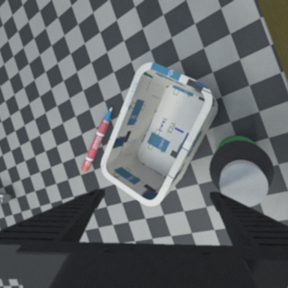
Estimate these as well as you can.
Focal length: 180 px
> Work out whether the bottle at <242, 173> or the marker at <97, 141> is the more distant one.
the marker
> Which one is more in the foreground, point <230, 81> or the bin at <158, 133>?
point <230, 81>
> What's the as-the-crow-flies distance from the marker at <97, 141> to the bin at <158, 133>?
110mm
